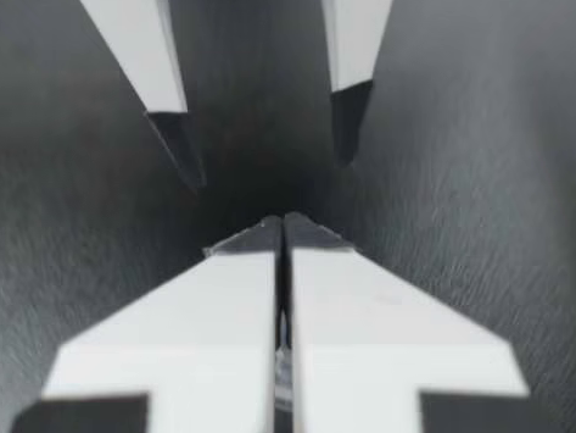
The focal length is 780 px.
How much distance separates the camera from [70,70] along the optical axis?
341 mm

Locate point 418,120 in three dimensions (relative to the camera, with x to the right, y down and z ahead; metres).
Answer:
(0.054, -0.040, 0.321)

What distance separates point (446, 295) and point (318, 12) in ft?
0.48

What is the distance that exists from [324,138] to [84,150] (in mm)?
99

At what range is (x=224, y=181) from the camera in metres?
0.31

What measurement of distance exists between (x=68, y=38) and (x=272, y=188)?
124mm

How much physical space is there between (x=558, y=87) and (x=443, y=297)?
4.28 inches

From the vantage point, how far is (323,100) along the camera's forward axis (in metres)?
0.33

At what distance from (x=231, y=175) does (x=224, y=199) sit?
12 mm

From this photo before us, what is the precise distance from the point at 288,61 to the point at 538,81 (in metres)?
0.11

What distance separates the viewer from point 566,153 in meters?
0.31

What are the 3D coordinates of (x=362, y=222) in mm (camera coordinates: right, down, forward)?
(28, 2, 298)

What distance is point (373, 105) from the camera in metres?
0.32

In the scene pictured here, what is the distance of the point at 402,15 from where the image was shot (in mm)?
349

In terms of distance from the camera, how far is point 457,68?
0.33 metres

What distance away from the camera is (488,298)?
0.28m

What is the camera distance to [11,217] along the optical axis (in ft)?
1.01

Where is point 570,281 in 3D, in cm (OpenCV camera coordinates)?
(10.2, 2.3, 28.2)
